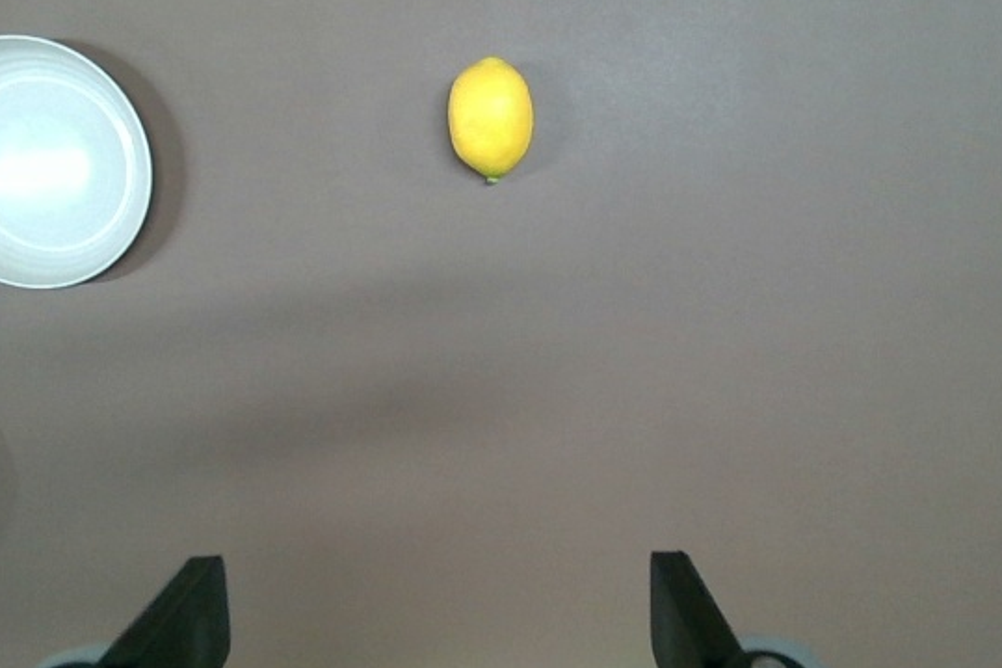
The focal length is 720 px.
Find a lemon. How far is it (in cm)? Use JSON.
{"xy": [489, 110], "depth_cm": 52.5}
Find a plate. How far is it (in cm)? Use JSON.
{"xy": [26, 159], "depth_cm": 58.2}
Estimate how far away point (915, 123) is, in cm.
57.7
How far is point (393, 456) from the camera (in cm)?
63.5
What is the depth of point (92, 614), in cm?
66.9
